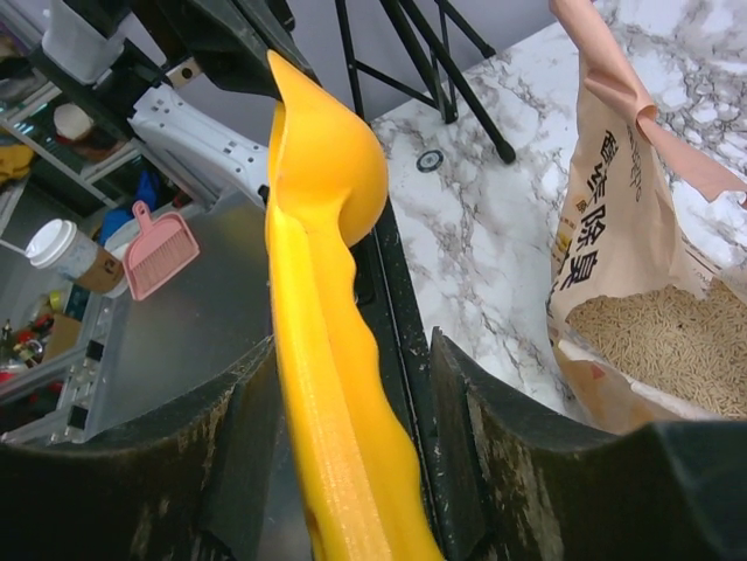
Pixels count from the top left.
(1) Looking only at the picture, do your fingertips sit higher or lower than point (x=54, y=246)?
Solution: lower
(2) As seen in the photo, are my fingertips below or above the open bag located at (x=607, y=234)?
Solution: below
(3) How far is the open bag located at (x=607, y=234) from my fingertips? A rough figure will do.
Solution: 16 cm
